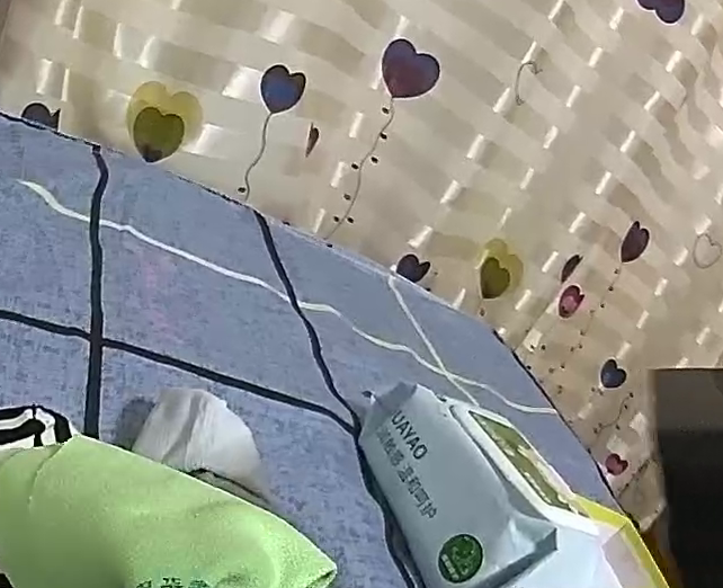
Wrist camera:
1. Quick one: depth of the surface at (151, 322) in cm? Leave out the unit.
37.3
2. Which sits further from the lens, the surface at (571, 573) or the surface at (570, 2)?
surface at (570, 2)
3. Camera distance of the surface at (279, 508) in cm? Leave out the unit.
31.3
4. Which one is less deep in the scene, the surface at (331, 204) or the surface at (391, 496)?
surface at (391, 496)
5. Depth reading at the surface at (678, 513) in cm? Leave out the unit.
10.9
